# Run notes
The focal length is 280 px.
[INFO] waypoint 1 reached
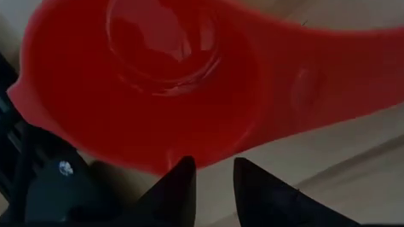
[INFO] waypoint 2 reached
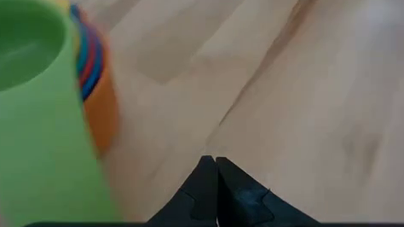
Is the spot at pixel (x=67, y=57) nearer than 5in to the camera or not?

Yes

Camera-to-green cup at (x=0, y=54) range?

5in

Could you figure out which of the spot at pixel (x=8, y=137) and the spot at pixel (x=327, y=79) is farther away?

The spot at pixel (x=327, y=79)

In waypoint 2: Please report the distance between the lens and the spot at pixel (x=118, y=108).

7in

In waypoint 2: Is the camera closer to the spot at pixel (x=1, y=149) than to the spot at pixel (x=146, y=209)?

Yes

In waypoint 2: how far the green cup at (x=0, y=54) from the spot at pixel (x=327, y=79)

8in

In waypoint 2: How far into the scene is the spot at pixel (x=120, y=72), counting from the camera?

8in

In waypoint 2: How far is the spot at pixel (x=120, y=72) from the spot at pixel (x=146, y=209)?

4in

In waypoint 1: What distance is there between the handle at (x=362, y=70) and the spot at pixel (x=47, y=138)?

7in

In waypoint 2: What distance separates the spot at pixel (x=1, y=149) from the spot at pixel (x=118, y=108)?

4in

